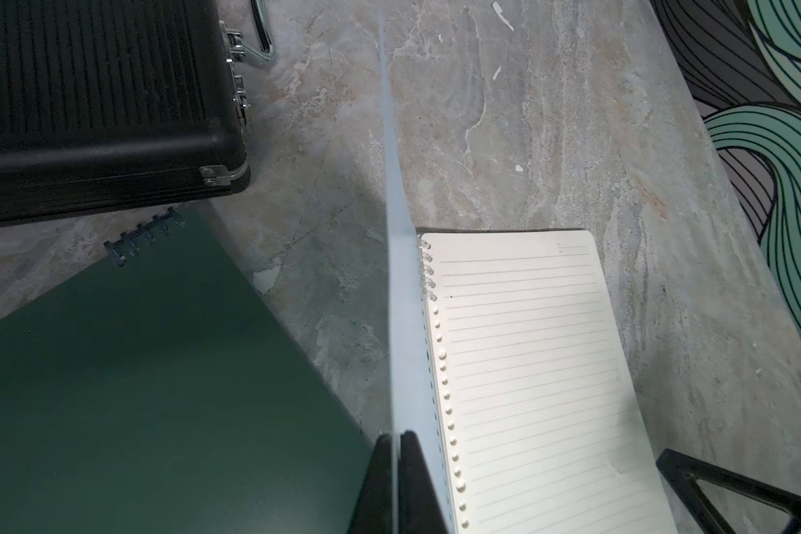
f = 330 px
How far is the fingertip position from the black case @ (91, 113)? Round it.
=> 21 cm
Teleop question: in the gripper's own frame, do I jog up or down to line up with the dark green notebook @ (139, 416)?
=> down
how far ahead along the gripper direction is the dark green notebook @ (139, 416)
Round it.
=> 6 cm
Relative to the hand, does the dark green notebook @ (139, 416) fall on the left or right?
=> left
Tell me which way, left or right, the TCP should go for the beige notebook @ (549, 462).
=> right
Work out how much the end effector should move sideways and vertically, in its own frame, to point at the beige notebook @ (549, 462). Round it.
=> right 11 cm, down 15 cm
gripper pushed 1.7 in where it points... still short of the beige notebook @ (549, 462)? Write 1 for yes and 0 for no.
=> 1
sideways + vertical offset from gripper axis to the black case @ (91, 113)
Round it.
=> left 15 cm, up 7 cm
